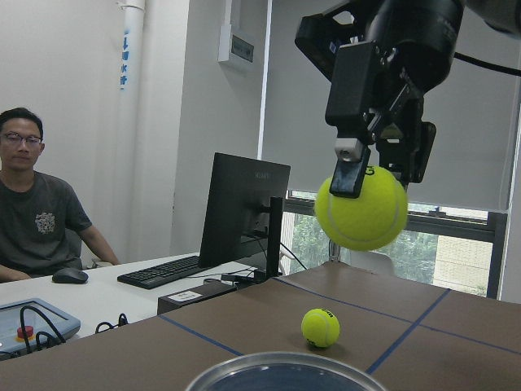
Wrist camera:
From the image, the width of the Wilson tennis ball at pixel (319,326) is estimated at 0.068 metres.
